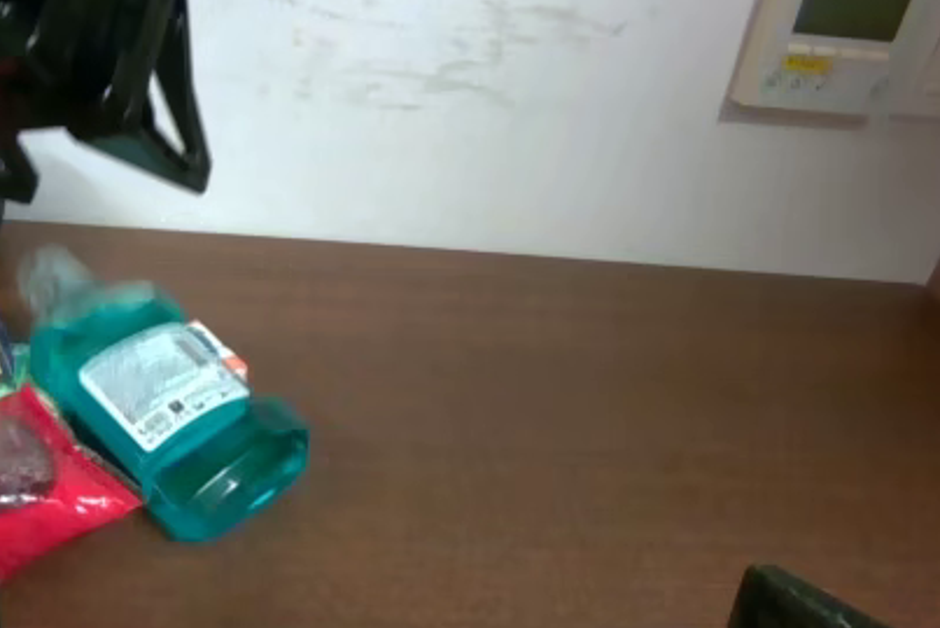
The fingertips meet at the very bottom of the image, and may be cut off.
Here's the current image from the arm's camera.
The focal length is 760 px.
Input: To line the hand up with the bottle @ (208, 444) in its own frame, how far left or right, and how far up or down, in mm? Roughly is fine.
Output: left: 67 millimetres / down: 114 millimetres
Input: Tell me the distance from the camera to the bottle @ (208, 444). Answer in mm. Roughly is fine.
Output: 331 millimetres
